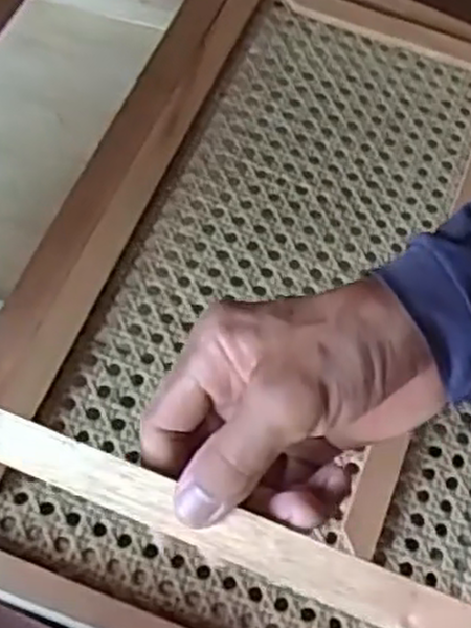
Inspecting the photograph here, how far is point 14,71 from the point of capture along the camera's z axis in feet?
2.183

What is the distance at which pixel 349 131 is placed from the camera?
1.834ft

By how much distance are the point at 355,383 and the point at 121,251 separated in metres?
0.228

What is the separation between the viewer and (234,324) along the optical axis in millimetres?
332

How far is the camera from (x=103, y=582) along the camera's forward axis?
16.24 inches

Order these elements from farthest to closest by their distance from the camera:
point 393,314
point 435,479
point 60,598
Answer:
point 435,479 > point 60,598 > point 393,314

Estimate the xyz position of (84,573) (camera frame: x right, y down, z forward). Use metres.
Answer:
(-0.073, 0.125, 0.413)

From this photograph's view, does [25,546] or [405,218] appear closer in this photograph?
[25,546]

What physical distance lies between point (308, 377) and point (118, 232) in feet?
0.745

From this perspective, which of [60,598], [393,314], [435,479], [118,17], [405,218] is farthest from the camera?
[118,17]

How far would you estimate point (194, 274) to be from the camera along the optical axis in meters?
0.495

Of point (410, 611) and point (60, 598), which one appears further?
point (60, 598)

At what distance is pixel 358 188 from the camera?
1.768 ft

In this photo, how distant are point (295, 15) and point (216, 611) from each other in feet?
1.327

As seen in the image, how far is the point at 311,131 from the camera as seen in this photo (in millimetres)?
554

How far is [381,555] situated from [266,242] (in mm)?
194

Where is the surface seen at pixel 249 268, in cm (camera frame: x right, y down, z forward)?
(0.9, -2.8, 50.2)

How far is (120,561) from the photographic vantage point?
421 millimetres

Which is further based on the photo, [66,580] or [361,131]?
[361,131]

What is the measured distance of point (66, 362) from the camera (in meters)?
0.459

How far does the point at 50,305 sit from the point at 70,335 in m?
0.020

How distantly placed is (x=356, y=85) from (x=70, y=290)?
0.254 meters

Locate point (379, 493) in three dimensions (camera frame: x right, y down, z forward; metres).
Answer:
(0.078, 0.097, 0.452)
